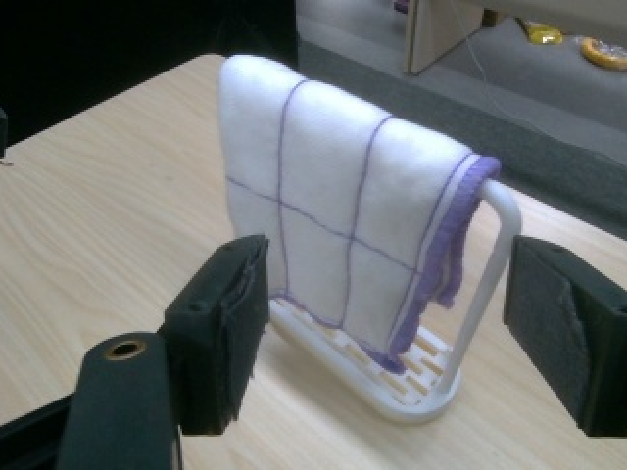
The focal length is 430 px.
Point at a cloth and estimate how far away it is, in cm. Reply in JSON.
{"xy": [326, 214], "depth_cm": 20.0}
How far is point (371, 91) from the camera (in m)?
1.65
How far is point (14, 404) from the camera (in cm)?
29.4
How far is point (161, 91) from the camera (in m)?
0.55
